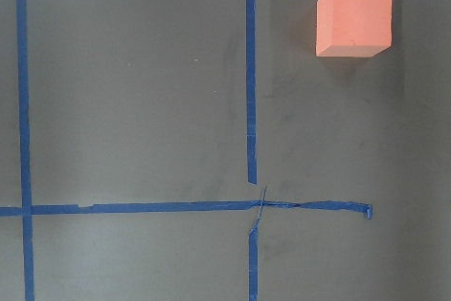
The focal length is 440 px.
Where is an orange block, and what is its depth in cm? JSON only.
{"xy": [353, 11], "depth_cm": 43.0}
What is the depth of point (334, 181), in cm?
49.8
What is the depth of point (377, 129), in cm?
49.8
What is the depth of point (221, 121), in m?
0.487
